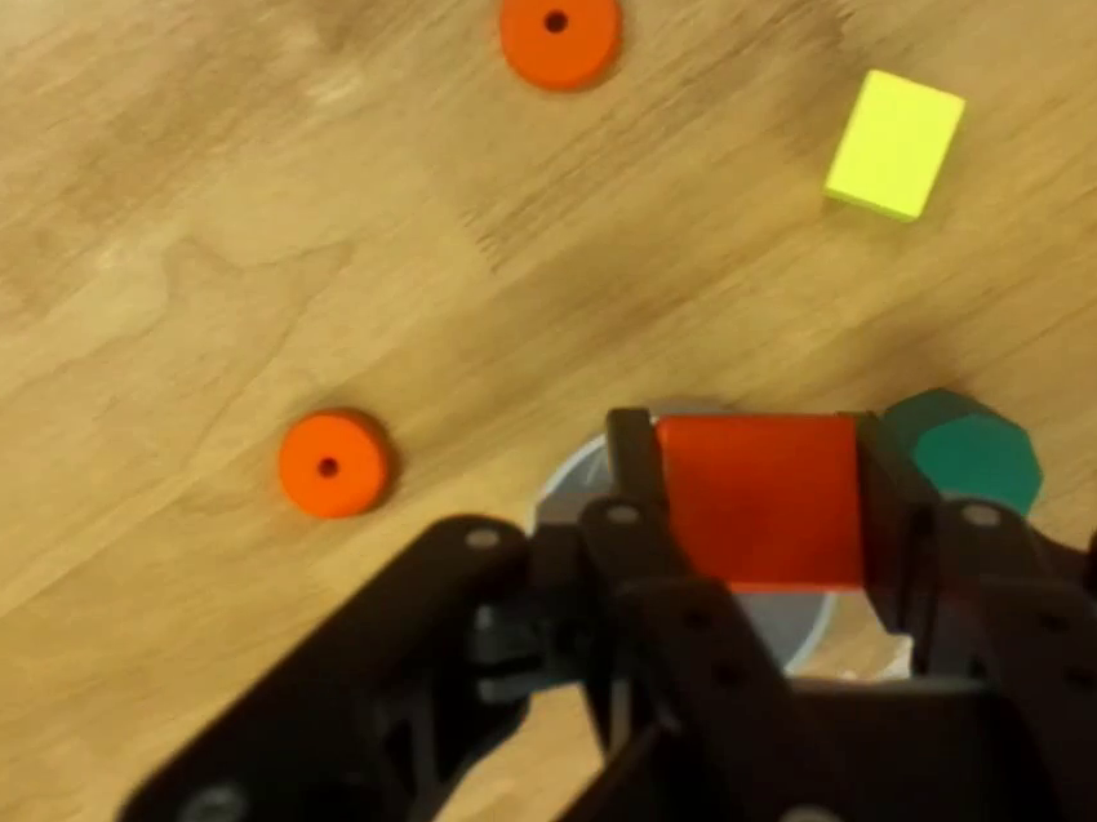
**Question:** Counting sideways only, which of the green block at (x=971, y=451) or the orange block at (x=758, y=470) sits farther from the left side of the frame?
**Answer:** The green block.

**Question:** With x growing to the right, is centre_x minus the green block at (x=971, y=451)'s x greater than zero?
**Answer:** No.

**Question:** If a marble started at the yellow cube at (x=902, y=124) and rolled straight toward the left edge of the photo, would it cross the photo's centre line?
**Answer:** Yes.

